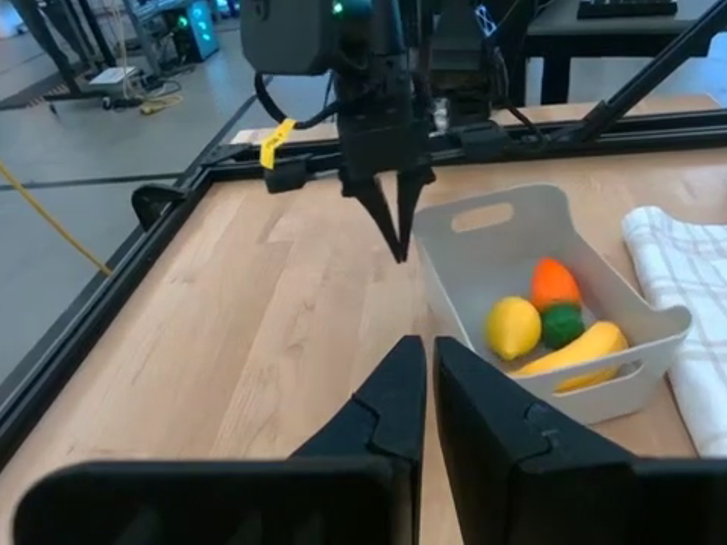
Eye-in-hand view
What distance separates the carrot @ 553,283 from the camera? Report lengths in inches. The carrot @ 553,283 sits about 15.3 in away.
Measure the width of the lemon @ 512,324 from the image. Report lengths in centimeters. About 4.4 cm, judging by the image.
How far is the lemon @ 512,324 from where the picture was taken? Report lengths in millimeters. The lemon @ 512,324 sits about 364 mm away.
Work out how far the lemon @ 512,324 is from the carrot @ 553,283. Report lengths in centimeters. Looks like 5.5 cm.
